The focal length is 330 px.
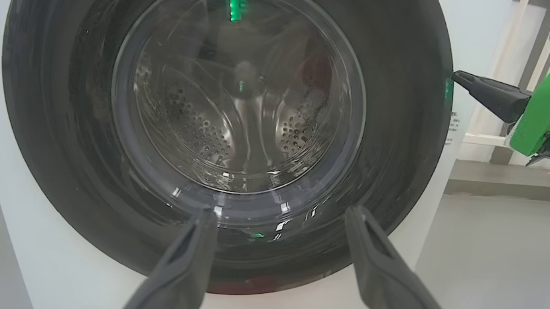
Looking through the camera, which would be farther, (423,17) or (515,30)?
(515,30)

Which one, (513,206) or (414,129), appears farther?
(513,206)

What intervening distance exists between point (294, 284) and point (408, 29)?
0.36 meters

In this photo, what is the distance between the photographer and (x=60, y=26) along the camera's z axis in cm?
32.9

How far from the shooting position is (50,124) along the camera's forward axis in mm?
355

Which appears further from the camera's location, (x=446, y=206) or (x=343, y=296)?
(x=446, y=206)

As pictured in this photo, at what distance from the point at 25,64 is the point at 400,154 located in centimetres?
41.2

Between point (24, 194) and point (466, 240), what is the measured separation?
120.4 cm

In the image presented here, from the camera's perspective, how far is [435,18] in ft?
1.08

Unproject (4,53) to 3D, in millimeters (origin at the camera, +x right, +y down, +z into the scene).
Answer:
(-263, -99, 330)

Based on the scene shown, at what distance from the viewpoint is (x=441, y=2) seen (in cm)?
36.8

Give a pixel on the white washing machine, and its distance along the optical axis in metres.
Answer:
(477,6), 0.373 metres

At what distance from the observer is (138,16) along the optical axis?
0.36m

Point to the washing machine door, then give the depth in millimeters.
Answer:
(67, 128), 369 millimeters

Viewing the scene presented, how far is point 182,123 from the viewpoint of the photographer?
1.477 feet

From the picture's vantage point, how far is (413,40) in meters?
0.34

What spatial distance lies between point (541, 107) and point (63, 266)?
585mm

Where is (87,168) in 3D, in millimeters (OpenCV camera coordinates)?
(-214, 17, 382)

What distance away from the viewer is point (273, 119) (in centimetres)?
44.7
